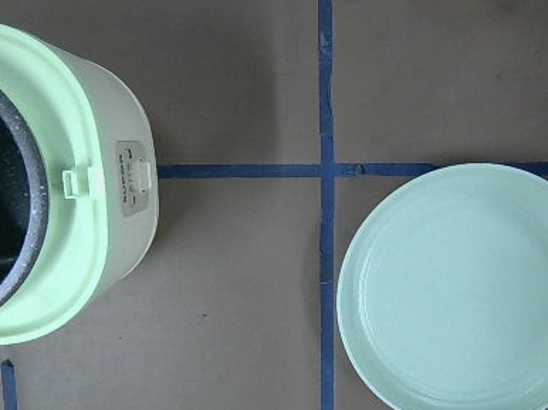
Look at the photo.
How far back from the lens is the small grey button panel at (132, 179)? Its depth is about 15.4in.
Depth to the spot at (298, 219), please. That's 19.5in.
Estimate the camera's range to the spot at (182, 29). Around 19.2in.
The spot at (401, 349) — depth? Its depth is about 19.2in.
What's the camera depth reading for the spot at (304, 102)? Estimated at 19.1in.
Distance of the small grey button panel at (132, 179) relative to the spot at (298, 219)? Roughly 5.8in in a straight line.
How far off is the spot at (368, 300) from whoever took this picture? Close to 19.0in.
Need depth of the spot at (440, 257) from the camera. I'd estimate 18.9in.
